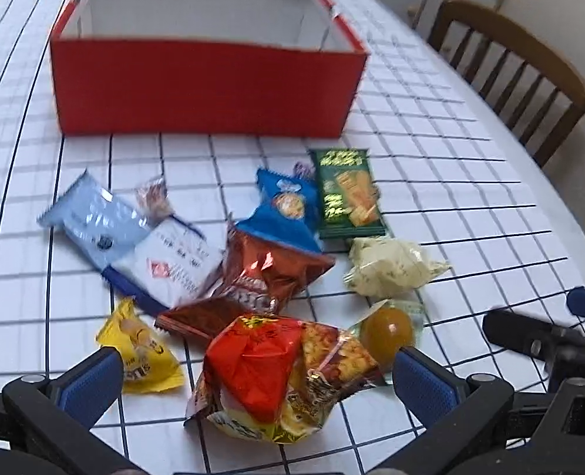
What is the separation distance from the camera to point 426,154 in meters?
0.476

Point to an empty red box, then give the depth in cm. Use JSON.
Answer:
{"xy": [205, 90], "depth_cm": 36.7}

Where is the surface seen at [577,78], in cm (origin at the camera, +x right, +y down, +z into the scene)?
(68.0, -37.3, 83.3)

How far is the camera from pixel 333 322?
12.53 inches

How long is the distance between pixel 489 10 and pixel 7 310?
1.128 metres

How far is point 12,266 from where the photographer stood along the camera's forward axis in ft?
0.915

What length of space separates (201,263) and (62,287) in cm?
10.3

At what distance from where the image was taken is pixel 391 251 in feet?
1.031

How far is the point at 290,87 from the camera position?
1.249 feet

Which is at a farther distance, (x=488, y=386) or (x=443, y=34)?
(x=443, y=34)

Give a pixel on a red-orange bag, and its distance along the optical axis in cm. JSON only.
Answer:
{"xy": [281, 377], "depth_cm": 19.5}

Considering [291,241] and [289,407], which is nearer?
[289,407]

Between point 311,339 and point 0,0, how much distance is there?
2.379 feet

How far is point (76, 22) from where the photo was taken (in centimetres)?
35.9

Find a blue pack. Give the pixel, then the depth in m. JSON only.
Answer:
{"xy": [284, 213], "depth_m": 0.323}

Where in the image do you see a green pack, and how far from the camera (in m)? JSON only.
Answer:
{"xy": [345, 195], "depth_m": 0.348}

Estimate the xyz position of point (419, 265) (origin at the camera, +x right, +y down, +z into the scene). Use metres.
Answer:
(0.092, 0.020, 0.309)

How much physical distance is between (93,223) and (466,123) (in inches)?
18.78

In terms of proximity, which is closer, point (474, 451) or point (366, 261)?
point (474, 451)

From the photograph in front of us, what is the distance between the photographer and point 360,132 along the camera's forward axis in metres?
0.471

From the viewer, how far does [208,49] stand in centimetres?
33.0

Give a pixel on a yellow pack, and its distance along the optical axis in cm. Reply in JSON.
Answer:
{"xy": [139, 354], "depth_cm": 23.5}
